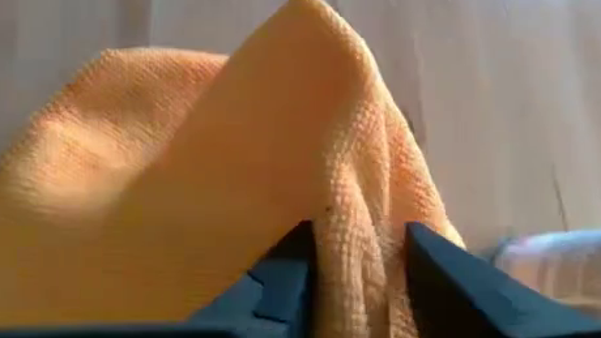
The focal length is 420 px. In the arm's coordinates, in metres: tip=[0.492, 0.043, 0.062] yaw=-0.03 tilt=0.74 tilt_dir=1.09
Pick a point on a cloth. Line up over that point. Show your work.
Cloth: at (192, 149)
Spot straight below the gripper: (372, 240)
Error right in the picture: about -0.045 m
Error up in the picture: about 0.029 m
Picture right, in the arm's axes = (cos(yaw), sin(yaw)) = (cos(-0.03), sin(-0.03)) = (1.000, -0.030)
Picture up, in the arm's axes = (-sin(yaw), cos(yaw)) = (0.030, 1.000)
Move = error right * picture right + error up * picture up = -0.045 * (1.000, -0.030) + 0.029 * (0.030, 1.000) = (-0.044, 0.030) m
Goal = tip + move = (0.492, 0.043) + (-0.044, 0.030) = (0.448, 0.073) m
Distance to move = sqrt((-0.044)^2 + 0.030^2) = 0.053 m
Lined up before the move (within 0.02 m)? 0.053 >= 0.02, so no
